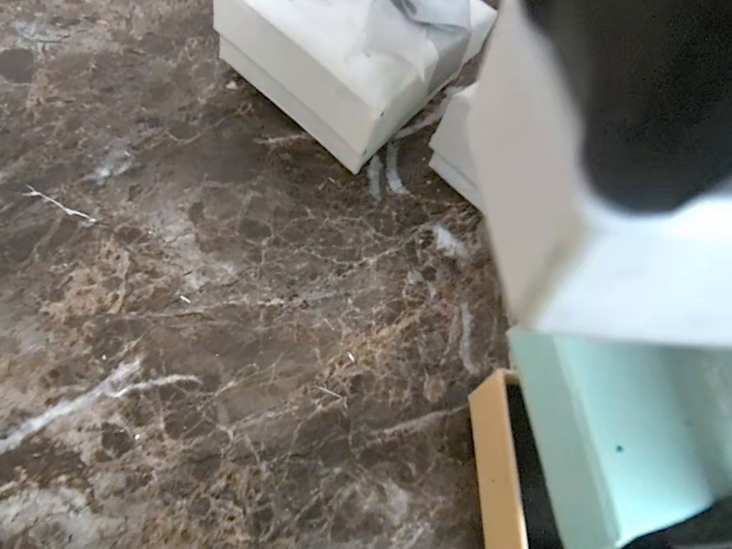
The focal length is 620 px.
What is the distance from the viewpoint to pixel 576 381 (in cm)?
13.9

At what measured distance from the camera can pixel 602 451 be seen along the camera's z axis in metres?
0.13

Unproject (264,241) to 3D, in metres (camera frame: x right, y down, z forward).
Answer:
(-0.036, -0.010, 0.208)

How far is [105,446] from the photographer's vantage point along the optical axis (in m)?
0.17

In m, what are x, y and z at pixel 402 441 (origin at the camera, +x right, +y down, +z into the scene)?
(0.010, 0.048, 0.188)

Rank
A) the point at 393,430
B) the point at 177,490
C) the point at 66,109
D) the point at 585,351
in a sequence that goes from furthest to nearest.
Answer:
the point at 66,109 → the point at 393,430 → the point at 177,490 → the point at 585,351

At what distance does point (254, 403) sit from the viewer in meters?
0.18

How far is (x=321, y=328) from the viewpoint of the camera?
0.651ft

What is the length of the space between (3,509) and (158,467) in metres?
0.04

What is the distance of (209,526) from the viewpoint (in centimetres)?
16.3

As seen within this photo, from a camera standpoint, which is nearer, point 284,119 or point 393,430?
point 393,430

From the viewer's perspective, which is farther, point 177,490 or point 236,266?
point 236,266

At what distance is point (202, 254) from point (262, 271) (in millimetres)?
20

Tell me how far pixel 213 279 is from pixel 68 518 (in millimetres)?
77

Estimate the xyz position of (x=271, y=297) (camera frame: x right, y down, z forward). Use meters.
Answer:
(-0.032, 0.007, 0.199)

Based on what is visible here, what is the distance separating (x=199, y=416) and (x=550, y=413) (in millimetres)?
96

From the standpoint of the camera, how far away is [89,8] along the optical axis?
0.24 meters

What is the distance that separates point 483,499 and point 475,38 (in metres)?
0.15

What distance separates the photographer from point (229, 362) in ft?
0.61

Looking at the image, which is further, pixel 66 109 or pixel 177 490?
pixel 66 109

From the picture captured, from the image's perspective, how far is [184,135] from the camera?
0.722 feet

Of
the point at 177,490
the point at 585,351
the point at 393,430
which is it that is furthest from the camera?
the point at 393,430
